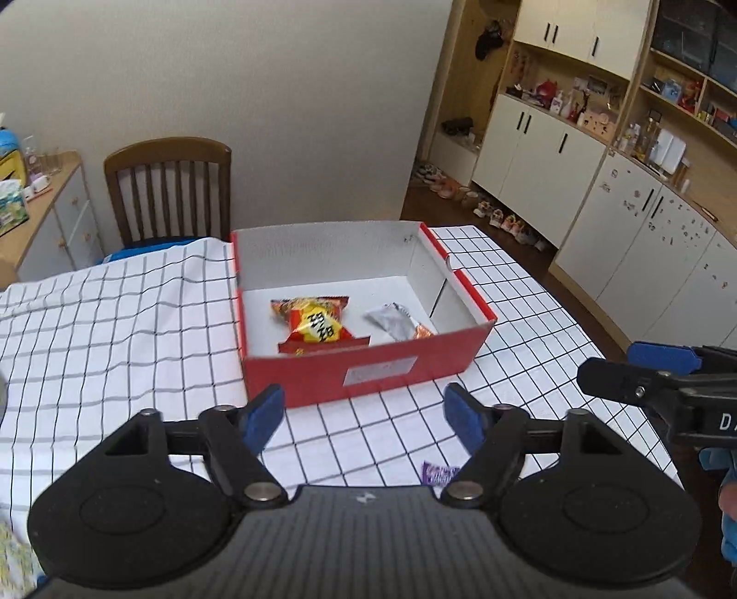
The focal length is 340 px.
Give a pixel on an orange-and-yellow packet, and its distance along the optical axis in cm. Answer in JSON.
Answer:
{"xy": [316, 325], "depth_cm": 38.6}

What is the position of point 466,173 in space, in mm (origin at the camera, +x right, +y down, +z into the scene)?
(845, -1098, 2597)

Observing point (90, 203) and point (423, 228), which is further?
point (90, 203)

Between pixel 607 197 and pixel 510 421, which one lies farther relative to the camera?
pixel 607 197

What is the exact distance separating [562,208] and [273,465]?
2.229m

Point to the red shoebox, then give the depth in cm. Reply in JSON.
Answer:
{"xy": [369, 369], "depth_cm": 34.6}

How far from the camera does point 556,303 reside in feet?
1.953

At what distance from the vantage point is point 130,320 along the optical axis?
0.401 meters

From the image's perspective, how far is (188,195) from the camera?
0.993 m

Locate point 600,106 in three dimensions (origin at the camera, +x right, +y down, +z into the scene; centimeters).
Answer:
(156.5, -132.7, 157.9)

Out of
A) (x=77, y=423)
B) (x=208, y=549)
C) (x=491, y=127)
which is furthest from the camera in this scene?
(x=491, y=127)

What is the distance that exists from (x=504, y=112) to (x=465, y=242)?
2038 millimetres

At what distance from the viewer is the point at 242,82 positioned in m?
0.851

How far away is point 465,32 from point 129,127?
2.732 meters

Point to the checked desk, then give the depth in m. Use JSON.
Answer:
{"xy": [138, 323], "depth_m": 0.395}

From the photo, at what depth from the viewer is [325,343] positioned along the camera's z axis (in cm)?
39.0

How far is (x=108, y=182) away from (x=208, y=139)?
364 mm

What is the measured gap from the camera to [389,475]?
12.93 inches

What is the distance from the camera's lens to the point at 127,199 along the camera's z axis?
0.912 meters

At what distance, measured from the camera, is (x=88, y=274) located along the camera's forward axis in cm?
44.1

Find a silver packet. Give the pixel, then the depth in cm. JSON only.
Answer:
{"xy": [396, 320], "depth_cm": 44.9}
